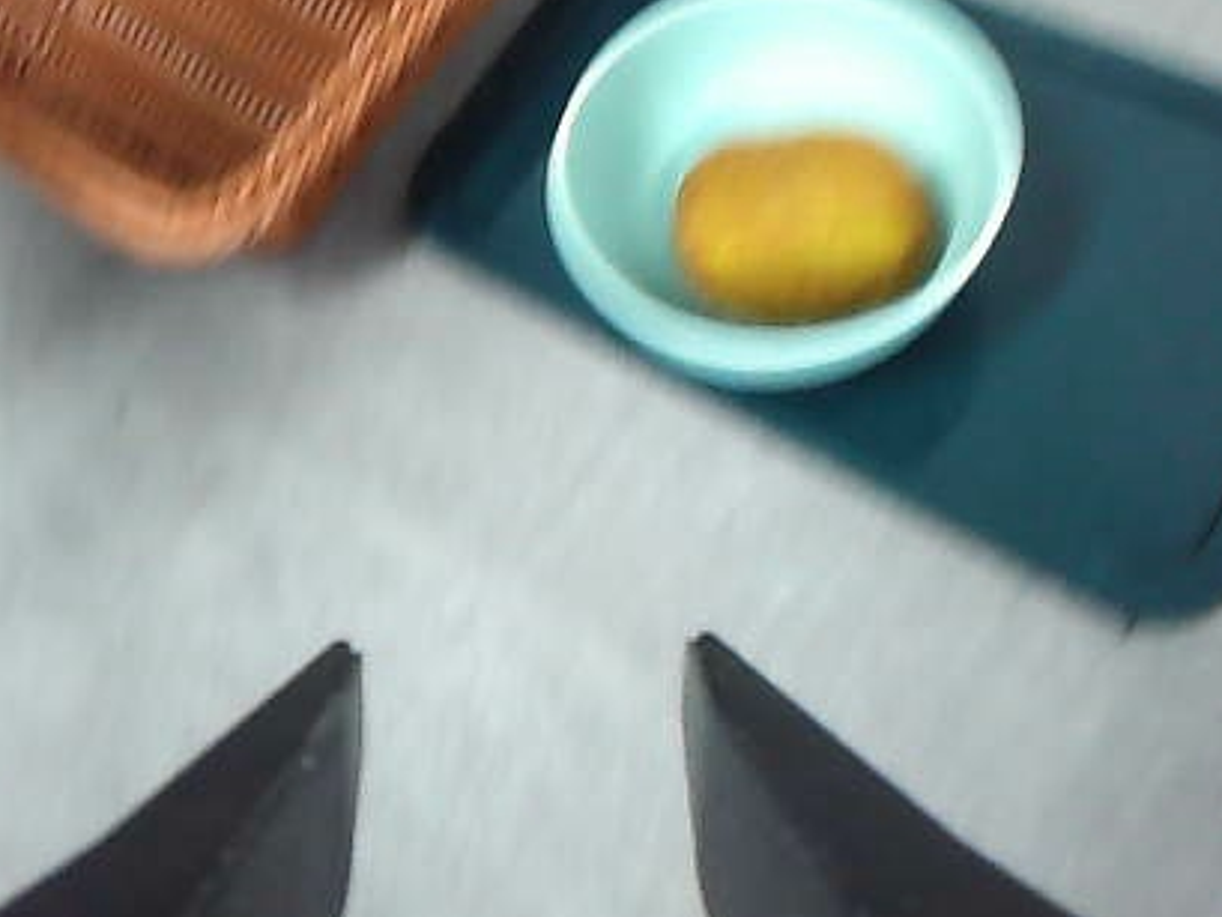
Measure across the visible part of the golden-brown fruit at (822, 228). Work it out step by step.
Physical size ≈ 7.0 cm
Endpoints: (673, 228), (936, 228)
Size in the image = 936 - 673 = 263 px
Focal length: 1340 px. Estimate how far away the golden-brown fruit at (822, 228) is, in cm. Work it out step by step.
Depth = focal length * physical size / size in the image = 1340 * 7.0 / 263 = 35.7 cm
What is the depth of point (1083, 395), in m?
0.37
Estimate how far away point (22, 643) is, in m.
0.40
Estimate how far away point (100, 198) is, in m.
0.39
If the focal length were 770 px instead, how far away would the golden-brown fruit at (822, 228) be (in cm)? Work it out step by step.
Depth = focal length * physical size / size in the image = 770 * 7.0 / 263 = 20.5 cm
